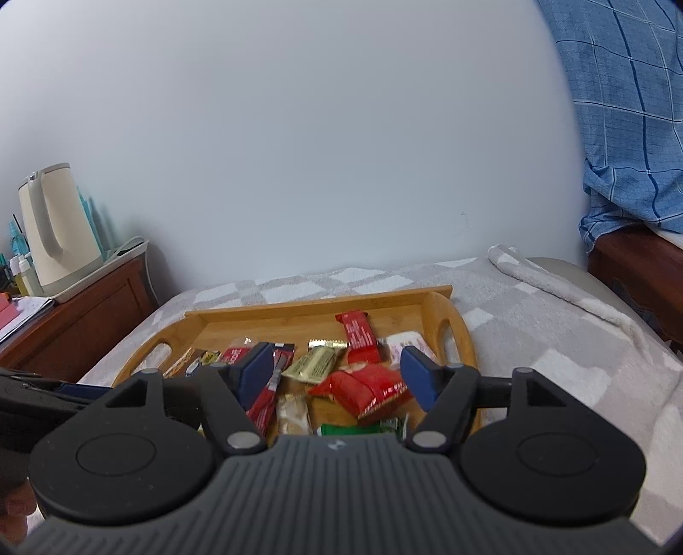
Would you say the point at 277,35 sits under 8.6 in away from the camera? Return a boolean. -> false
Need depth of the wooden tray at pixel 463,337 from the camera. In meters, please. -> Somewhere near 0.250 m.
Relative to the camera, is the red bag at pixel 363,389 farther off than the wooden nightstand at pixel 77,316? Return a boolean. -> false
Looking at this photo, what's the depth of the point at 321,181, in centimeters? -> About 57.2 cm from the camera.
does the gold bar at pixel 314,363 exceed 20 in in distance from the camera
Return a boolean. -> false
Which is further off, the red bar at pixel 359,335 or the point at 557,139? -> The point at 557,139 is further.
